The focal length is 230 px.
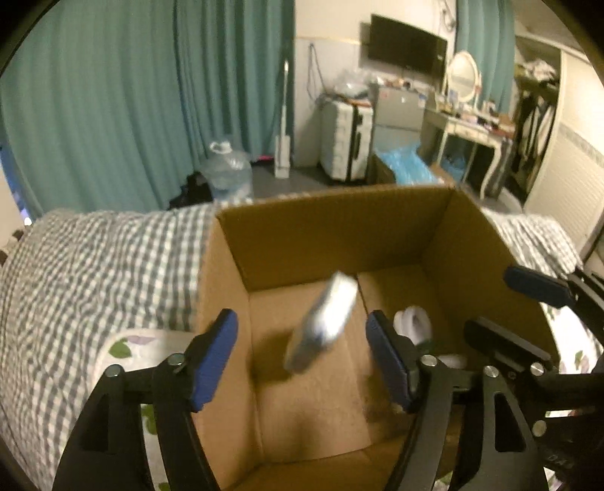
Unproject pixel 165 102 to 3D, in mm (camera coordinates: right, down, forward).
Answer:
(-927, -1047, 1167)

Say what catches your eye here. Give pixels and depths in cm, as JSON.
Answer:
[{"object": "soft tissue pack", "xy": [324, 321], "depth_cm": 12.6}, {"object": "cardboard box", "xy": [340, 234], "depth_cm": 21.0}]

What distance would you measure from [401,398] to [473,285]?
15.1 cm

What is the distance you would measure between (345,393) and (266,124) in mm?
1994

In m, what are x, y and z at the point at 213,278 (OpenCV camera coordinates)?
(-0.056, 0.016, 0.143)

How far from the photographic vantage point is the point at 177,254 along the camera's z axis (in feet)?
0.936

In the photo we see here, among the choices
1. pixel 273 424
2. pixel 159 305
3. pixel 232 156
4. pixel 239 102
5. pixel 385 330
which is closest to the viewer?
pixel 385 330

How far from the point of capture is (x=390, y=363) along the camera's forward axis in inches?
3.07

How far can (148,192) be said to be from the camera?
1154 mm

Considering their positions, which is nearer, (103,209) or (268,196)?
(103,209)

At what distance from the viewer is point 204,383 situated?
2.62 inches

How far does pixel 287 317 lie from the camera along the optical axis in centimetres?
22.7

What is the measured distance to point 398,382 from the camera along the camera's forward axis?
0.225ft

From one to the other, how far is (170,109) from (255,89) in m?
0.693

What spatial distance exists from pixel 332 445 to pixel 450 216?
0.227 meters

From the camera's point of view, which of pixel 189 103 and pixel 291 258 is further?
pixel 189 103

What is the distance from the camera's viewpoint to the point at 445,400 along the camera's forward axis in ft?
0.163

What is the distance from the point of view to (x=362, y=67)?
4.366 ft
